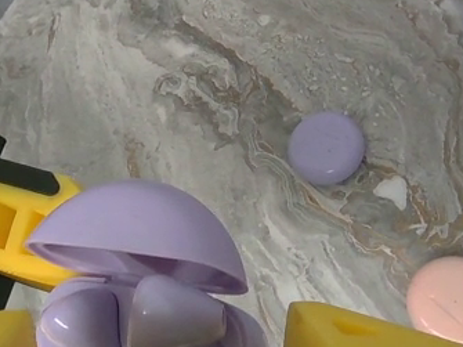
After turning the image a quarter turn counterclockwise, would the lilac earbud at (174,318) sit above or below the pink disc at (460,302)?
below
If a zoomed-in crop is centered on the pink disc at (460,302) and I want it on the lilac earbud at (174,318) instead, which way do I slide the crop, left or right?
left
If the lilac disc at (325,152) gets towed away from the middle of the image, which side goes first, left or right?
right
